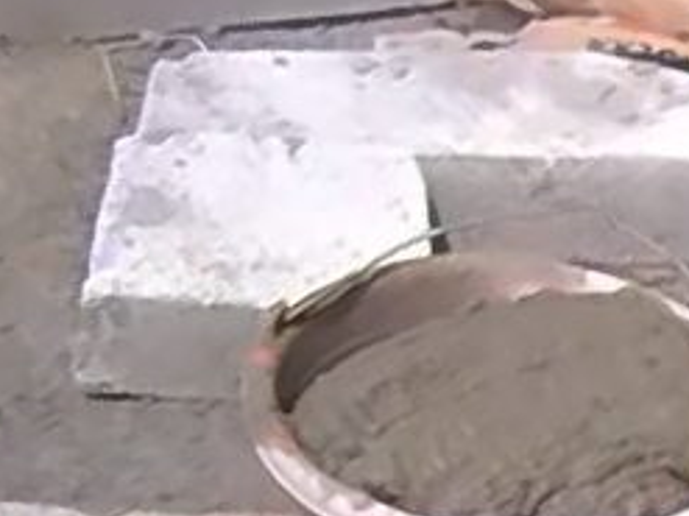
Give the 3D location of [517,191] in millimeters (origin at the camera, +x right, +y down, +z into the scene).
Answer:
(131, -51, 1298)

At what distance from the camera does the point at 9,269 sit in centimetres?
132.7

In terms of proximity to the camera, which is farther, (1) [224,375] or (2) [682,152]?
(2) [682,152]

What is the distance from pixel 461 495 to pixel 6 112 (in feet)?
2.973

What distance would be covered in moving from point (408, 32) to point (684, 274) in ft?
1.644

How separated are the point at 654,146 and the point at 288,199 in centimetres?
30.7

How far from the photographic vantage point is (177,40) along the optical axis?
1669 mm

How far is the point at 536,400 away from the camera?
79.7cm

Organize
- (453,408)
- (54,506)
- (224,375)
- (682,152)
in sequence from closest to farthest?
1. (453,408)
2. (54,506)
3. (224,375)
4. (682,152)

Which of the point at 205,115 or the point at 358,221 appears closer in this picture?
the point at 358,221

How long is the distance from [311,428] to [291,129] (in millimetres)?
559

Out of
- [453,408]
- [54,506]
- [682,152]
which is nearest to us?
[453,408]

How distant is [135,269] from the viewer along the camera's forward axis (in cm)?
114.9

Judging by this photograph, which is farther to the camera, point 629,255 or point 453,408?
point 629,255

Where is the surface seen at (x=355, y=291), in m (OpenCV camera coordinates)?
(0.006, 0.017, 0.870)

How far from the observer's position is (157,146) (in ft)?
4.080

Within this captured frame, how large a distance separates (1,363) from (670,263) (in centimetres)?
50.9

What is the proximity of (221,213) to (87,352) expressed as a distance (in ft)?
0.447

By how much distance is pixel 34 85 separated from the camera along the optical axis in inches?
62.17

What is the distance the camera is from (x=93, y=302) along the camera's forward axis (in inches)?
44.73

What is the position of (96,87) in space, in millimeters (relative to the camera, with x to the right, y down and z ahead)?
(-233, -160, 1579)

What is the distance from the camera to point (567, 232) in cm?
129.3

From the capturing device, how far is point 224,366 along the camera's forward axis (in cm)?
118.4
